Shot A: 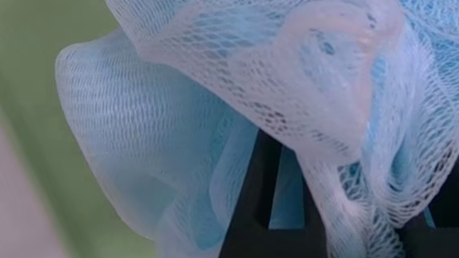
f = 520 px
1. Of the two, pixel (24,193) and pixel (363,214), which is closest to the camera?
Pixel (363,214).
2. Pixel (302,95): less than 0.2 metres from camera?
Yep.
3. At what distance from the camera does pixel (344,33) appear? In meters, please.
0.103 metres.
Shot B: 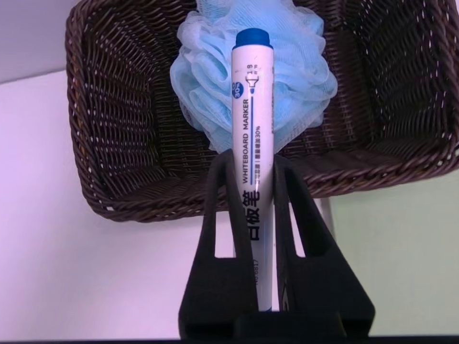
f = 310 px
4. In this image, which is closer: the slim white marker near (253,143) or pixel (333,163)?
The slim white marker near (253,143).
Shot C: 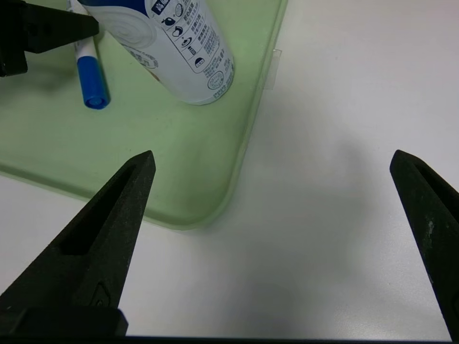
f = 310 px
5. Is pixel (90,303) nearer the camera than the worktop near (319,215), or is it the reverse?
Pixel (90,303).
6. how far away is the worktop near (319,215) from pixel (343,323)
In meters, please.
0.062 metres.
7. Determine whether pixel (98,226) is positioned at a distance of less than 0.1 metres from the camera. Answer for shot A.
Nope.
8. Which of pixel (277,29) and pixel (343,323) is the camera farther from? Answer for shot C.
Pixel (277,29).
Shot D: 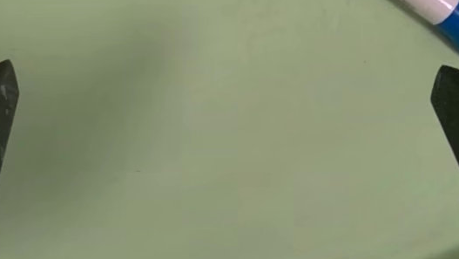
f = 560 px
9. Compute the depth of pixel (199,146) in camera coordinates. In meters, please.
0.235 metres.
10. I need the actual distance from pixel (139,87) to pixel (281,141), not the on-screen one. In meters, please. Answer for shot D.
0.064 metres.
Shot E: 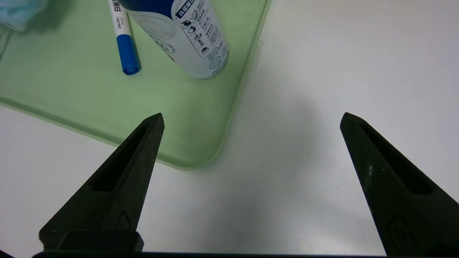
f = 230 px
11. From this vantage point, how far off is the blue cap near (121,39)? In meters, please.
0.233 metres.
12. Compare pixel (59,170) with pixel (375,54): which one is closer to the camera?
Pixel (375,54).
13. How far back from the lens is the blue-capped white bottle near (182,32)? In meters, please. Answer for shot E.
0.147 metres.
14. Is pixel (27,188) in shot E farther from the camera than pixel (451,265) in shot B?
Nope.
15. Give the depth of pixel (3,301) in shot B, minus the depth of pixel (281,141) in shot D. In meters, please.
0.122 metres.
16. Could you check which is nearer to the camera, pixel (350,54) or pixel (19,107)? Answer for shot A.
Pixel (350,54).
